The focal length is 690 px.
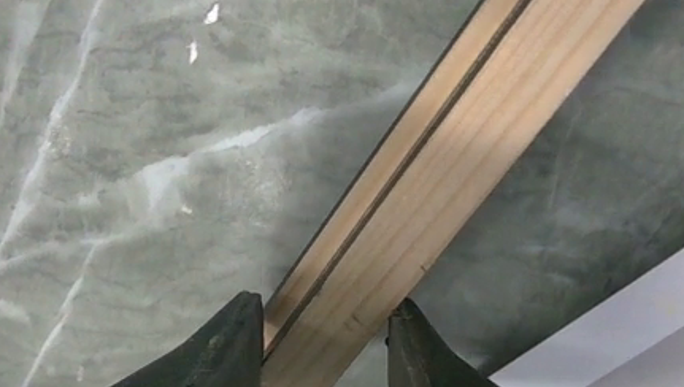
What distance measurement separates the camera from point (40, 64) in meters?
0.15

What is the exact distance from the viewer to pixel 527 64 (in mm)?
122

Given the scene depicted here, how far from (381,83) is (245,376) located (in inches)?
2.60

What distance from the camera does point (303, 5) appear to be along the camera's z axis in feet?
0.45

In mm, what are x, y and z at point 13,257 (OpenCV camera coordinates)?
(-80, 16, 168)

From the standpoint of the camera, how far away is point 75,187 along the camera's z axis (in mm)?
159

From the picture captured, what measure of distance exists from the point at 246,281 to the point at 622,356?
0.289ft

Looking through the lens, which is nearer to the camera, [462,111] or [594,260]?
[462,111]

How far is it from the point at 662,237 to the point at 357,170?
6.6 cm

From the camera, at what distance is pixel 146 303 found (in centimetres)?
16.7

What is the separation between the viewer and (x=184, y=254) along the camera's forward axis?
0.16 meters

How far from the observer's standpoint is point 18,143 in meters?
0.16

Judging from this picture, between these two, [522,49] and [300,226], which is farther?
[300,226]

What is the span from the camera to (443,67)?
0.13 metres

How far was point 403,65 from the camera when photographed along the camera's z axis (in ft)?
0.46

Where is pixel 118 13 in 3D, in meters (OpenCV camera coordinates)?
(-0.046, -0.037, 0.144)

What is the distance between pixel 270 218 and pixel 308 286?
0.02 meters

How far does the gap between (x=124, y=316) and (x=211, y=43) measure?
0.235ft

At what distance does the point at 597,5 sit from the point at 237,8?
6.8cm

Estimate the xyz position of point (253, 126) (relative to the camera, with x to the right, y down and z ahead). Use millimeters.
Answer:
(-19, -14, 148)
